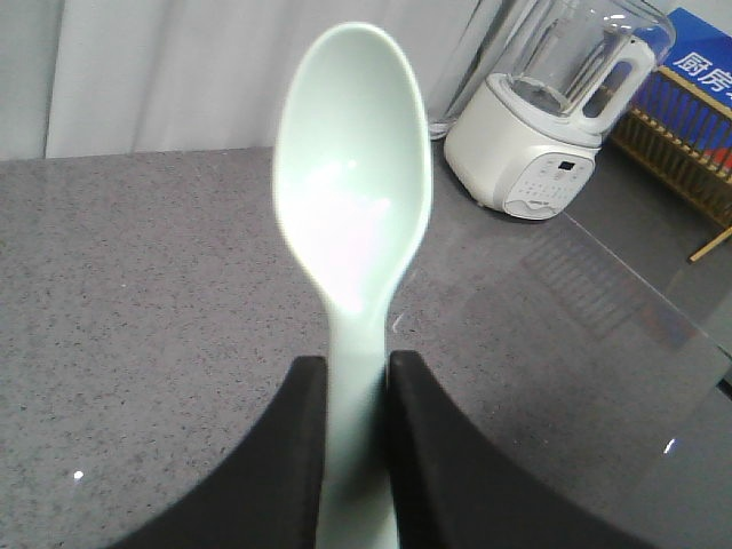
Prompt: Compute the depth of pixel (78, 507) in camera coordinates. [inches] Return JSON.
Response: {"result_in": 15.9}

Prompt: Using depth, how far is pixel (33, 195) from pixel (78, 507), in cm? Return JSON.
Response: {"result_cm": 33.7}

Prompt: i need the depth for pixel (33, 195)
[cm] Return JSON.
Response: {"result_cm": 59.7}

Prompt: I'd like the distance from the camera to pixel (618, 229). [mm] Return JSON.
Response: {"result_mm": 1122}

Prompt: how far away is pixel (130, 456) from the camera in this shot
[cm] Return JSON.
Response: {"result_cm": 44.4}

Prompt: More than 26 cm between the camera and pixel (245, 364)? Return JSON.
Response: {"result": true}

